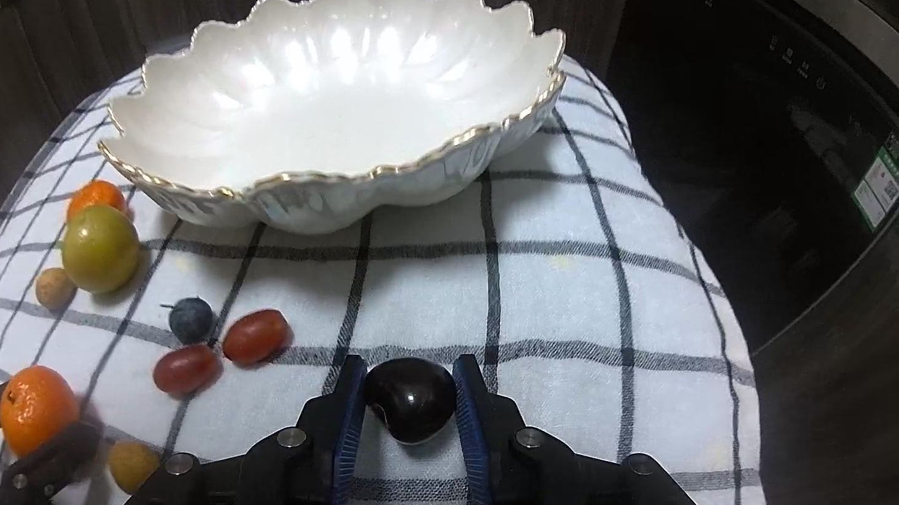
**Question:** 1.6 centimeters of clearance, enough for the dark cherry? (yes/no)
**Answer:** no

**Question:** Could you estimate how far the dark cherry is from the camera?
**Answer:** around 10.8 centimeters

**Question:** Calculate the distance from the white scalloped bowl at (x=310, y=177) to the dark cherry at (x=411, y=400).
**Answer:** around 7.3 centimeters

